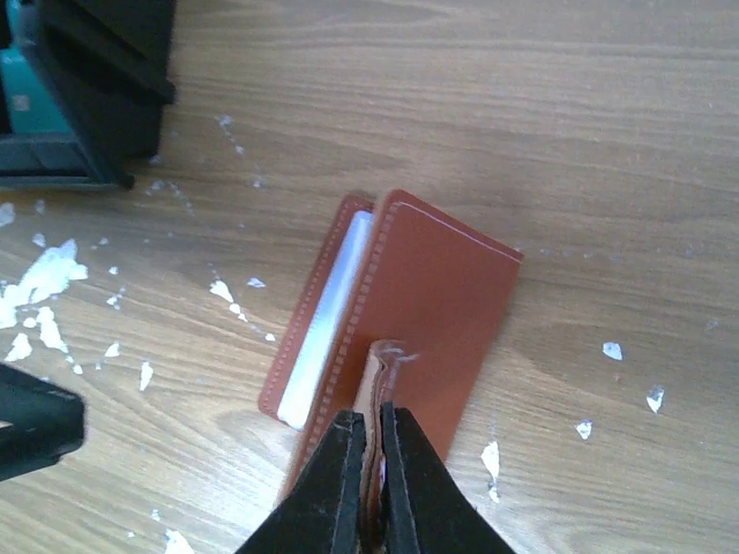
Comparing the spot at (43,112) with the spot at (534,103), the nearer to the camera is the spot at (534,103).
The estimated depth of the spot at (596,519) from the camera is 164mm.
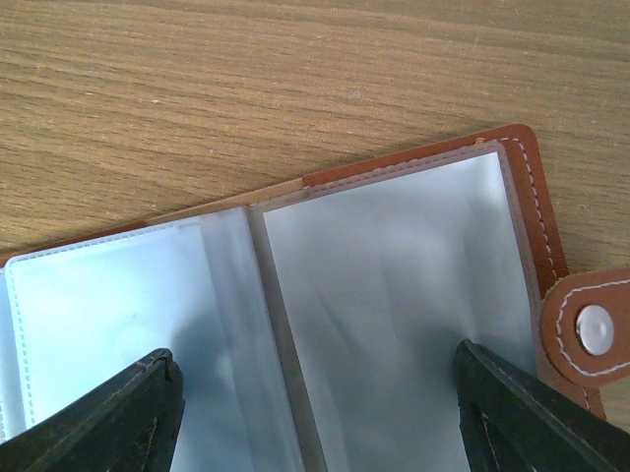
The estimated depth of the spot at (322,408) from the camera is 95mm.
